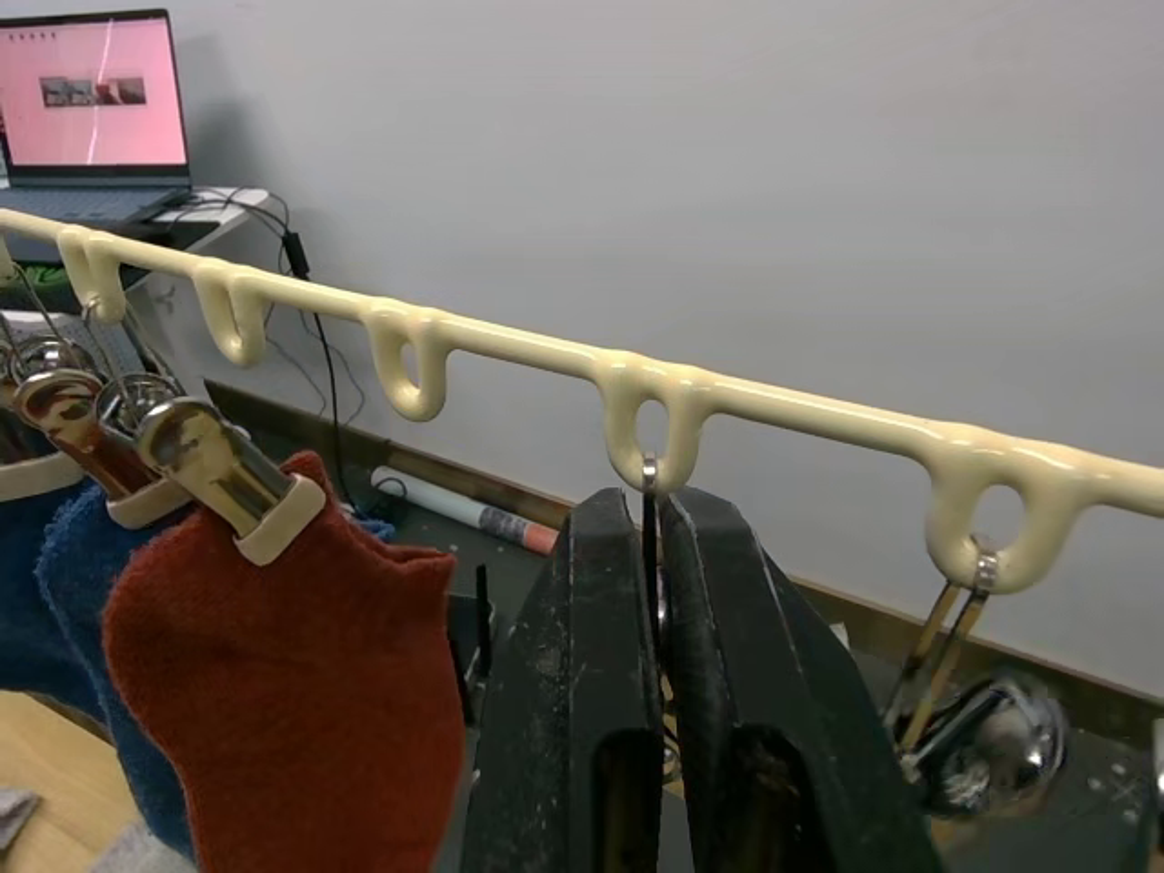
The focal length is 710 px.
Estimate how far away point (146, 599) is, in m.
0.129
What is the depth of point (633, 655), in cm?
6.5
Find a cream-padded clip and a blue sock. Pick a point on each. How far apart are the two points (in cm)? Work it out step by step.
Cream-padded clip: at (304, 501), depth ≈ 13.9 cm
Blue sock: at (79, 544), depth ≈ 14.7 cm
Difference across the image ≈ 5.2 cm
Depth difference = 14.7 − 13.9 = 0.8 cm
Distance = √(difference across the image² + depth difference²) = √(5.2² + 0.8²) = 5.3 cm
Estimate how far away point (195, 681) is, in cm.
13.9
